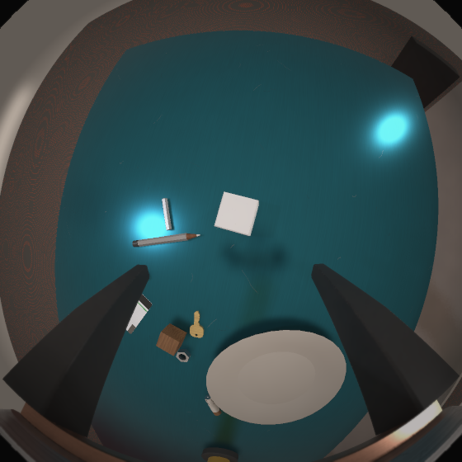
Relative to the gripper's fingertips, the nut is positioned 3.0 inches to the left, 8.4 inches down and 2.7 inches forward.
Relative to the end effector, the plate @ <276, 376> falls on the right.
Right now, the driver bit is 6.9 inches from the gripper tips.
The horizontal and vertical correction to target the key is 1.9 inches to the left and 6.2 inches down.
From the hand's current position, the block @ <171, 339> is to the left.
In the pointing direction, the distance still to close between the jaws and the block @ <171, 339> is 2.5 inches.
Right now, the battery is 11.9 inches from the gripper tips.
